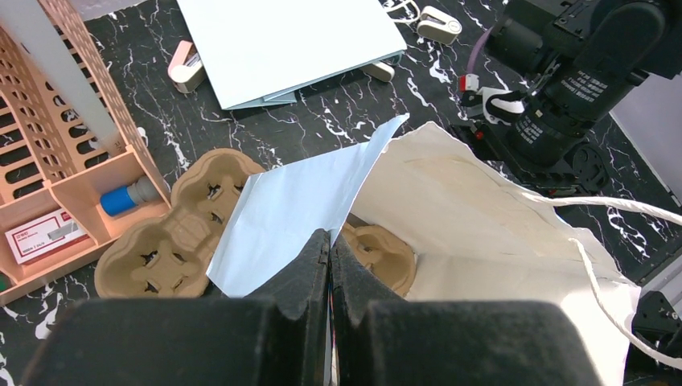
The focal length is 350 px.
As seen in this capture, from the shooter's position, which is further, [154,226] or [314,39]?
[314,39]

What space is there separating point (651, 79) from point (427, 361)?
736 millimetres

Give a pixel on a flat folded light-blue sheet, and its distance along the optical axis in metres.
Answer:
(282, 41), 0.466 metres

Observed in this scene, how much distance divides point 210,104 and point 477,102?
0.341m

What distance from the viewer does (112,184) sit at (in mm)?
387

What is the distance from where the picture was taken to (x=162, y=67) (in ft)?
1.532

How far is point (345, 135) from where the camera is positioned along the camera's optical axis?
0.490m

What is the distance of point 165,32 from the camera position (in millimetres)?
479

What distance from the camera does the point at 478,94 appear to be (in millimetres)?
405

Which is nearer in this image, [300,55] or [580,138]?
[580,138]

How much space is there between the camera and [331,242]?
12.6cm

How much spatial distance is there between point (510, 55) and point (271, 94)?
27.5cm

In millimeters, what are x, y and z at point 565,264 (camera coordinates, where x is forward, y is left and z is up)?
(234, -157, -46)

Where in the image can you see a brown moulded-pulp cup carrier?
[381,253]

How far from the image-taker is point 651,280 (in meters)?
0.522

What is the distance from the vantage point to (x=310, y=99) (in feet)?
1.620

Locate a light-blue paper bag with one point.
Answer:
(282, 209)

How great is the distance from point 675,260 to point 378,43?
22.41 inches

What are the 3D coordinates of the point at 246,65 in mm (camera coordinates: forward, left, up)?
(447, 114, 169)

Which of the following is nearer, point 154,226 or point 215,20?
point 154,226

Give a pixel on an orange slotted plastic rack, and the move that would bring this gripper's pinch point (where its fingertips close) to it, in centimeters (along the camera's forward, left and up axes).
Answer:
(73, 161), offset (26.6, 31.4, 6.0)
